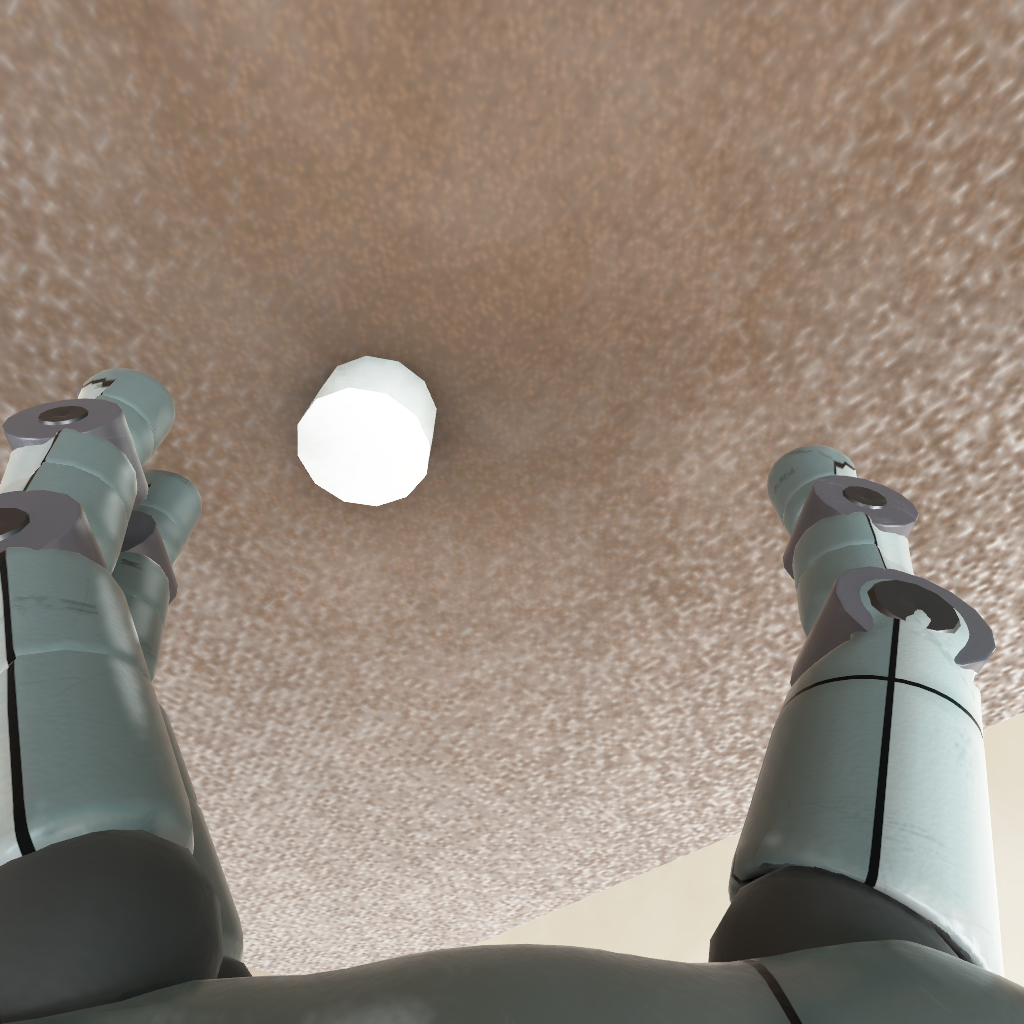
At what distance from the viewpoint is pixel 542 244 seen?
150 mm

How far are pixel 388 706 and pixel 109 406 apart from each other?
0.614 ft

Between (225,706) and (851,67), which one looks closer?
(851,67)

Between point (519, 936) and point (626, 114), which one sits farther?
point (519, 936)

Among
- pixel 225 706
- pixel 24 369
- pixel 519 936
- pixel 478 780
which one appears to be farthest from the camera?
pixel 519 936

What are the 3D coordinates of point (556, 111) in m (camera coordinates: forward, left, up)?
(0.134, -0.011, 0.095)

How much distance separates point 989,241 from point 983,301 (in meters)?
0.017

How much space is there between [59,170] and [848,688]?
19.4cm

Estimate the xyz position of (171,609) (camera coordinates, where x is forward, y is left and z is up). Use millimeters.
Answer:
(215, 129, -37)

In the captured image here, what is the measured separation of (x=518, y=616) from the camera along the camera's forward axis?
0.735 feet

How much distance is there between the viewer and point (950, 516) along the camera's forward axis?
206mm

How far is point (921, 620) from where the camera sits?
2.99 inches

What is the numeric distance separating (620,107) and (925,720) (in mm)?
140

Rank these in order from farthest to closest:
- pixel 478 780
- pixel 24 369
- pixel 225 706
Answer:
pixel 478 780 → pixel 225 706 → pixel 24 369

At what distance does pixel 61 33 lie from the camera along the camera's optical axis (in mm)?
123

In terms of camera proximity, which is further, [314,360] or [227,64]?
[314,360]

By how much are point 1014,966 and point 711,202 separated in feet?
3.700

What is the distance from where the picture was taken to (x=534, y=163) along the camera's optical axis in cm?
14.0

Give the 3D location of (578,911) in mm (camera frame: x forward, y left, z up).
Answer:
(1229, -145, -869)

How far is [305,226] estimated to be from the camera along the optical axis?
0.145 metres

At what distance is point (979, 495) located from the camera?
0.201 m

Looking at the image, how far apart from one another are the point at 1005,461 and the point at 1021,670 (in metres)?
0.125

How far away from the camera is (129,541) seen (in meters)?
0.103
